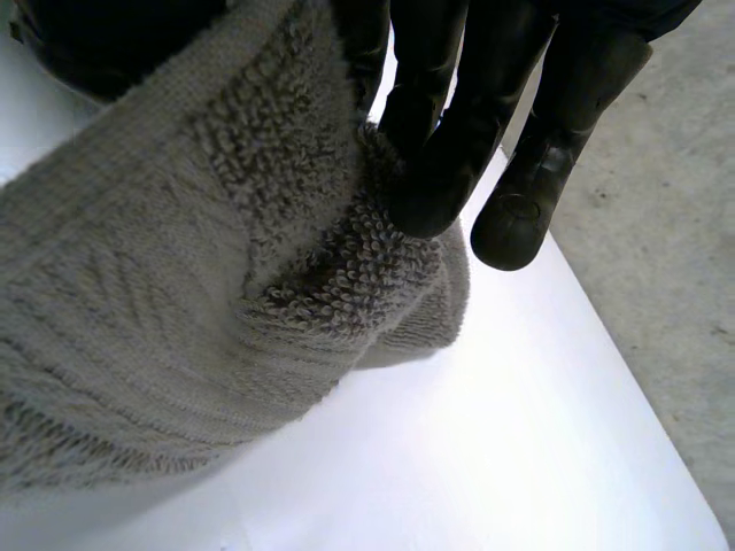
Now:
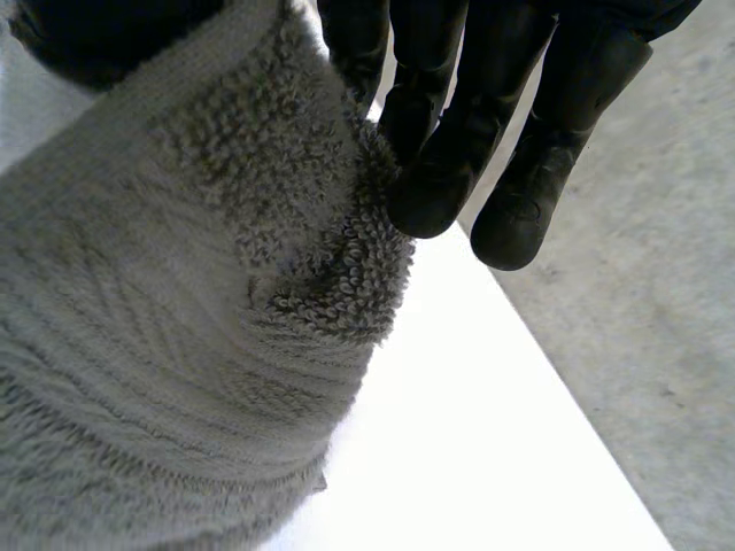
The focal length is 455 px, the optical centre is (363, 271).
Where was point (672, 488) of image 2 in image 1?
[709, 431]
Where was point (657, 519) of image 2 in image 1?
[686, 463]
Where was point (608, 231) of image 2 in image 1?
[676, 148]
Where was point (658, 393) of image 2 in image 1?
[709, 331]
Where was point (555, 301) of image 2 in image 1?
[600, 228]
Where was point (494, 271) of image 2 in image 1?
hidden
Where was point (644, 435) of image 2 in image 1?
[686, 376]
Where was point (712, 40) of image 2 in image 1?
out of view
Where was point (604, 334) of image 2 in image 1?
[654, 266]
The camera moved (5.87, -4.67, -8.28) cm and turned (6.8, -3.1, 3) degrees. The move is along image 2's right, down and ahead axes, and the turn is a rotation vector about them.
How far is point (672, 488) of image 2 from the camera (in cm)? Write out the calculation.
Same point in image 1: (709, 431)
Lens distortion: small
With the camera's turn undone = (709, 431) rotated by (-6.8, 3.1, -3) degrees = (779, 483)
Disparity in x = 779 - 672 = 107 px
Pixels from centre = 779 - 363 = 416 px
Depth = (focal length · move right - pixels from centre · move ahead) / disparity = (455 · 5.87 - 416 · (-8.28)) / 107 = (2670.85 - (-3444.48)) / 107 = 6115.33 / 107 = 57.2 cm
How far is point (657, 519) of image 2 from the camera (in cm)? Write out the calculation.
Same point in image 1: (686, 463)
Lens distortion: small
With the camera's turn undone = (686, 463) rotated by (-6.8, 3.1, -3) degrees = (758, 520)
Disparity in x = 758 - 657 = 101 px
Pixels from centre = 758 - 363 = 395 px
Depth = (focal length · move right - pixels from centre · move ahead) / disparity = (455 · 5.87 - 395 · (-8.28)) / 101 = (2670.85 - (-3270.6)) / 101 = 5941.45 / 101 = 58.8 cm
